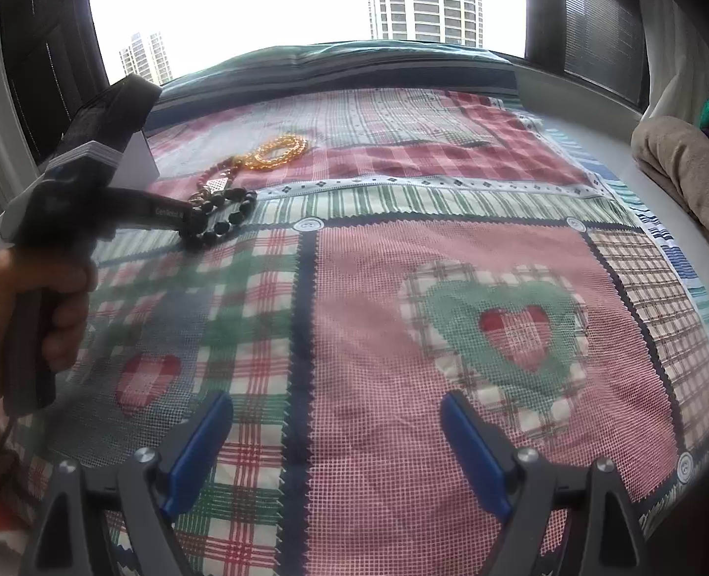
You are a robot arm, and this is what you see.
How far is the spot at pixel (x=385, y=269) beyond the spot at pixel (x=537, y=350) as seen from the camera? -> 4.9cm
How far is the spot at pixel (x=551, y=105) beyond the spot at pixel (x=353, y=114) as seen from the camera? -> 10.3cm
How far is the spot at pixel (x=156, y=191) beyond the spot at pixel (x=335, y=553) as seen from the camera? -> 23.8cm
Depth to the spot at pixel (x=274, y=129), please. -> 43.1cm
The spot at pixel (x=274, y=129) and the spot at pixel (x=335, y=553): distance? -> 51.5cm
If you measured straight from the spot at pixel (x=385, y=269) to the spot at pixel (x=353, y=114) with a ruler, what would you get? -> 38.8cm
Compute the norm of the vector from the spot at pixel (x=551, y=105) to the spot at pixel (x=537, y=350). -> 78.6cm
